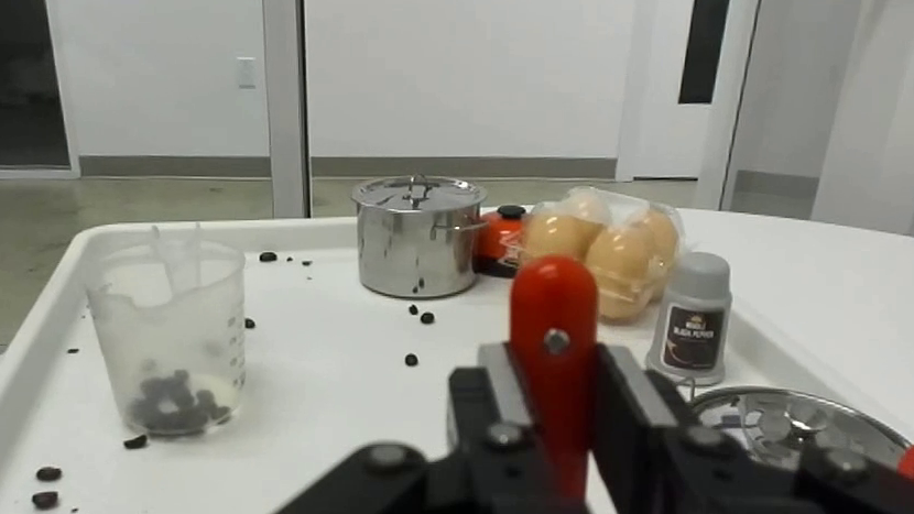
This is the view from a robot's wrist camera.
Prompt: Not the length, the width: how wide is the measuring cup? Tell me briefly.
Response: Around 7.1 cm across.

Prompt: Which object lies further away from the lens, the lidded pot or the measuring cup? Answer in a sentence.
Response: The lidded pot is more distant.

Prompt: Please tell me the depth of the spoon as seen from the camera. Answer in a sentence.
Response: The depth is 16.3 cm.

